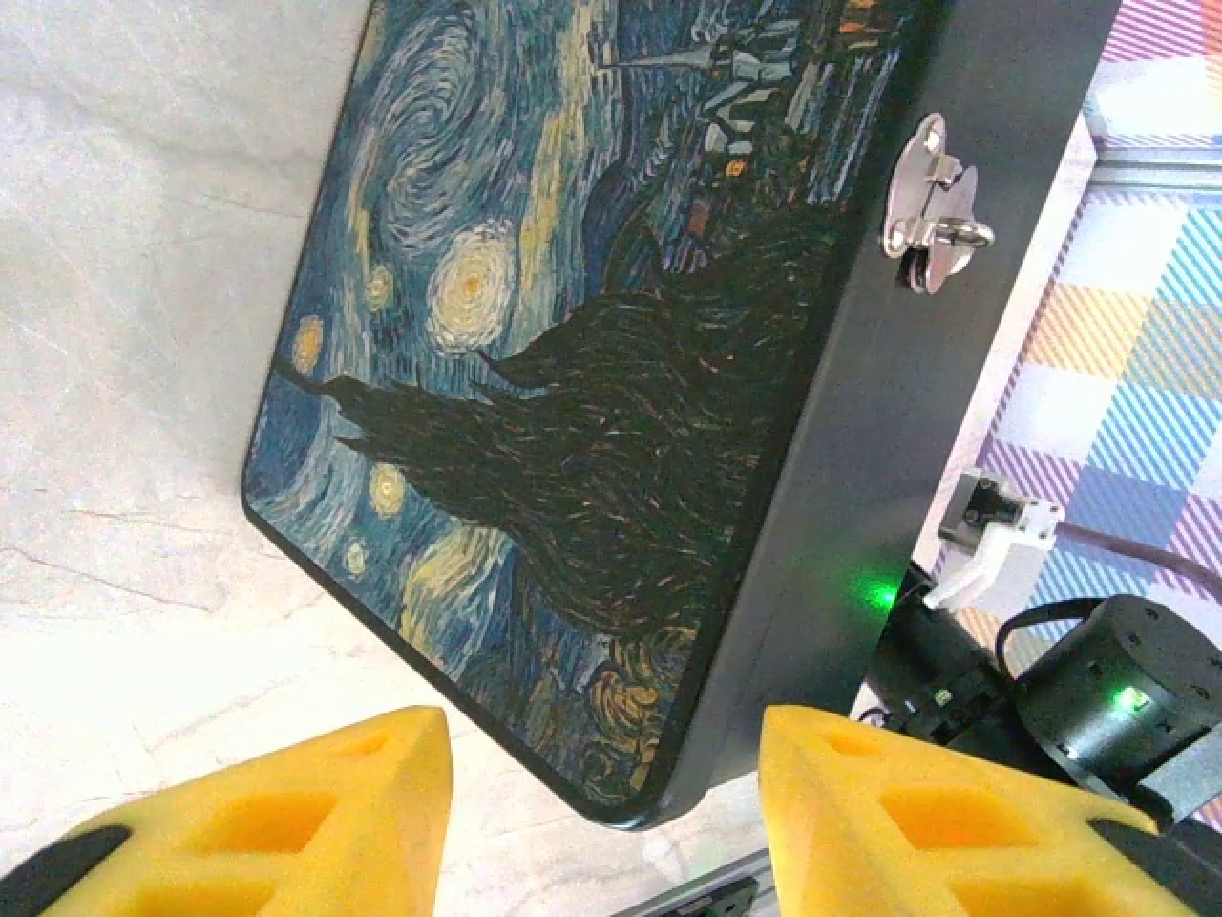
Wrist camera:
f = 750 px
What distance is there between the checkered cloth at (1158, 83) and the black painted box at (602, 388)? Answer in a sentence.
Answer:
distance from the checkered cloth at (1158, 83) to the black painted box at (602, 388) is roughly 72.7 cm
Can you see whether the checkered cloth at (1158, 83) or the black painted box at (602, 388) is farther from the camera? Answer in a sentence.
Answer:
Out of the checkered cloth at (1158, 83) and the black painted box at (602, 388), the one further from the camera is the checkered cloth.
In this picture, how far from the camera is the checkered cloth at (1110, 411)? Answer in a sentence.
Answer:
In camera coordinates, the checkered cloth at (1110, 411) has a depth of 73.4 cm.
